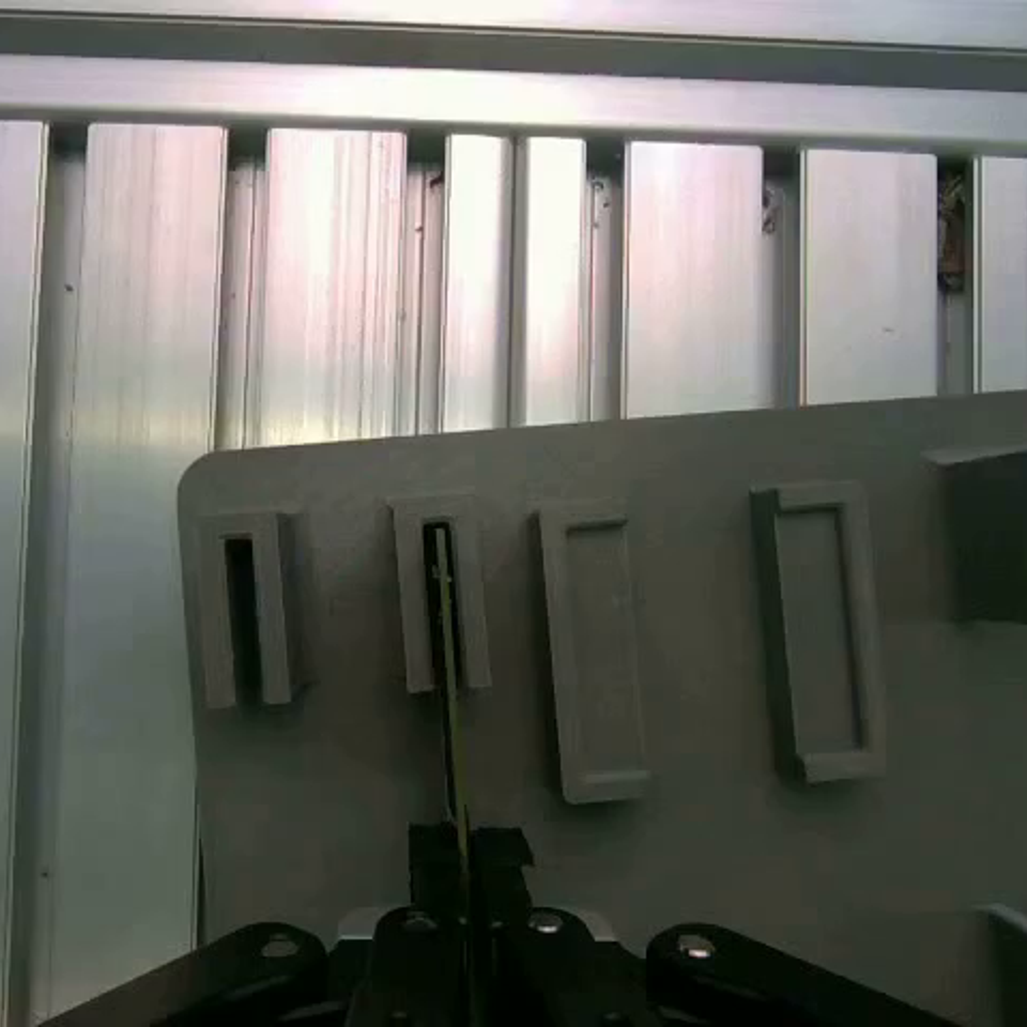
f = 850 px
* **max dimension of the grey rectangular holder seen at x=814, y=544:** 2.3in
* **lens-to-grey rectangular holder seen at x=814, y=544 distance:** 6.7in
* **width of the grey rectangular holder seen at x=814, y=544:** 0.8in
